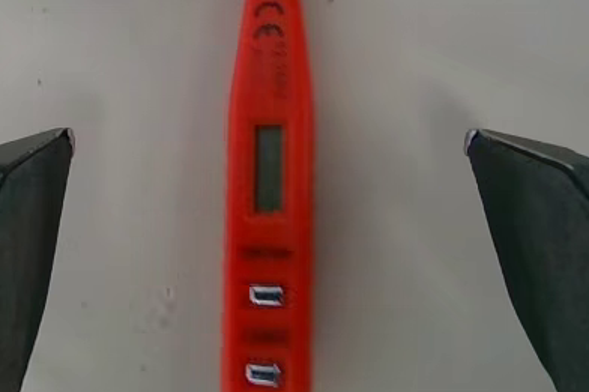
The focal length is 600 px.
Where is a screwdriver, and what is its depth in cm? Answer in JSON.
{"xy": [266, 311], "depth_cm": 11.0}
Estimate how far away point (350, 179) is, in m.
0.12
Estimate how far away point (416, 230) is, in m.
0.12
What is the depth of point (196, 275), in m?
0.12
